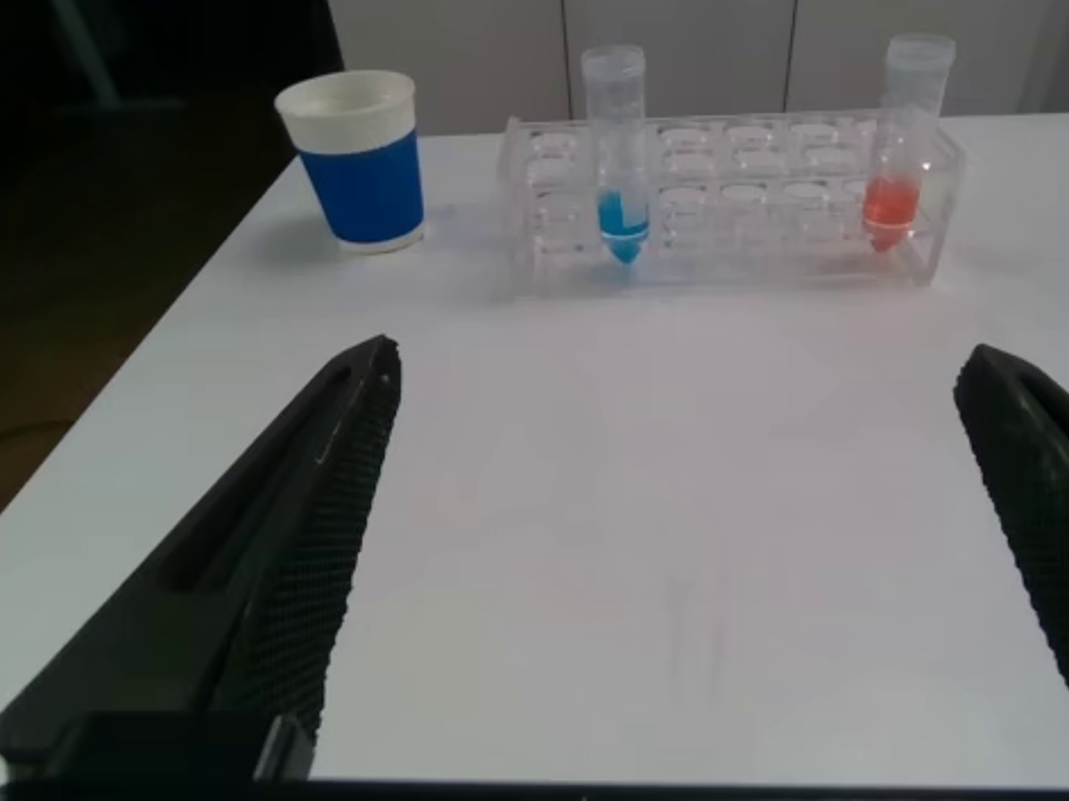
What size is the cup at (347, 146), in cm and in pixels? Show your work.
True span ~ 10.8 cm
Edges: (342, 74), (356, 252)
Span in pixels = sqrt((356 - 342)**2 + (252 - 74)**2) = 179 px
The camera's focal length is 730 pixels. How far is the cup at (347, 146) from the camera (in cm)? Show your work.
Distance from the camera = focal length * true span / span in pixels = 730 * 10.8 / 179 = 44.0 cm
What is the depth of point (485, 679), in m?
0.248
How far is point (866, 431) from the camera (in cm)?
32.8
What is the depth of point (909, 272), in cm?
41.5
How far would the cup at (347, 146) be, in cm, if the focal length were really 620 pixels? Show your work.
Distance from the camera = focal length * true span / span in pixels = 620 * 10.8 / 179 = 37.4 cm
